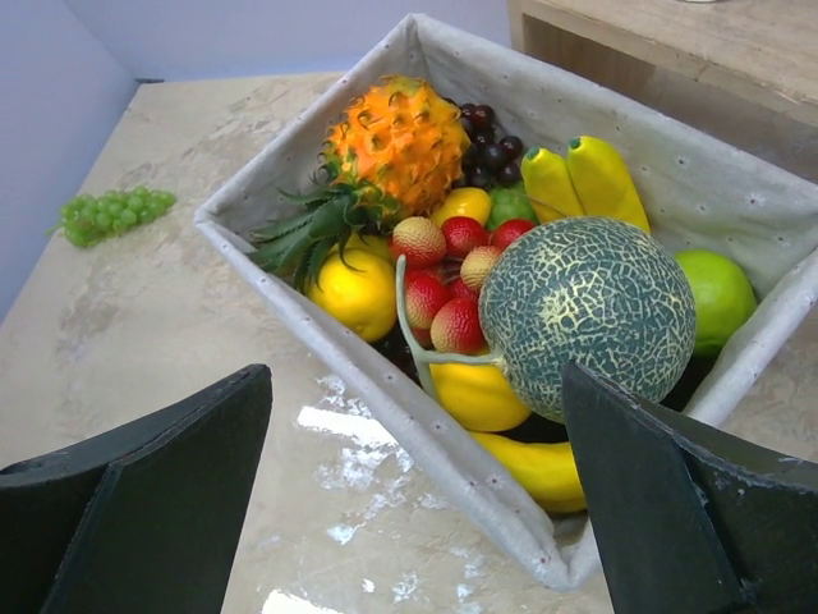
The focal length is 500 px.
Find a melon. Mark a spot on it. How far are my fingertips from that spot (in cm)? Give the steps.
Where the fingertips would meet: at (414, 375), depth ≈ 14.9 cm
Melon: at (586, 291), depth ≈ 23.9 cm
Forward = object depth - fingertip depth = 23.9 - 14.9 = 9.0 cm
Right of the fingertips ≈ 8.1 cm
Down from the fingertips ≈ -2.9 cm
Straight-line distance = √(forward² + right² + down²) = √(9.0² + 8.1² + (-2.9)²) = 12.5 cm
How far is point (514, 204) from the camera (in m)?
0.43
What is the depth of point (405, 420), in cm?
27.0
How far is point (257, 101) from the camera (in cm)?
70.9
